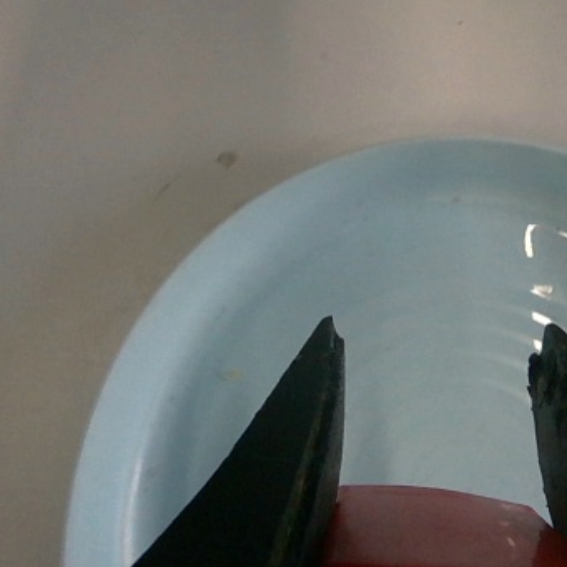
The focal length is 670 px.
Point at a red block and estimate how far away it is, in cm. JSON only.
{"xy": [434, 529], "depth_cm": 7.6}
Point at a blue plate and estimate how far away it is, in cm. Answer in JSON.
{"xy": [383, 243], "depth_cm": 18.5}
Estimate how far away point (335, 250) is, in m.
0.18
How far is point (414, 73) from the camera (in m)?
0.21
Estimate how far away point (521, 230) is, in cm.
18.8
